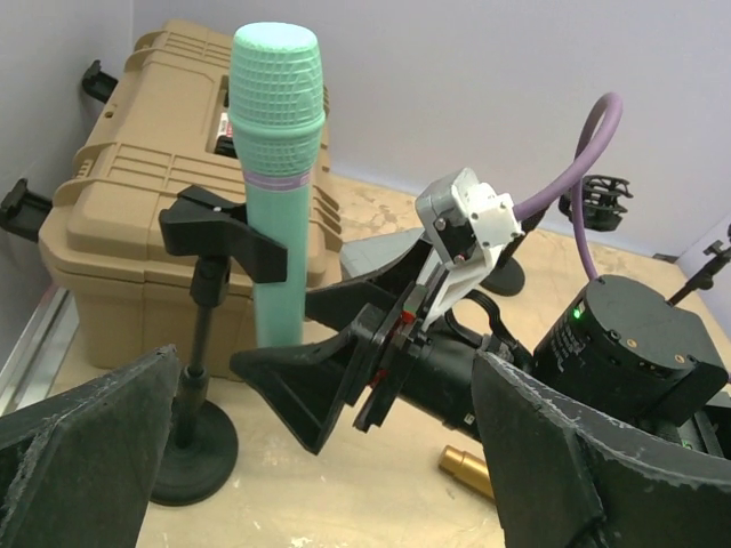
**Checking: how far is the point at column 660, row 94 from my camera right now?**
85.5 cm

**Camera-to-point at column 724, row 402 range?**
27.2 cm

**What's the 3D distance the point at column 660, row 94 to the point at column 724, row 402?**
76.3 cm

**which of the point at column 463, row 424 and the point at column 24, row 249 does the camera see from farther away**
the point at column 24, row 249

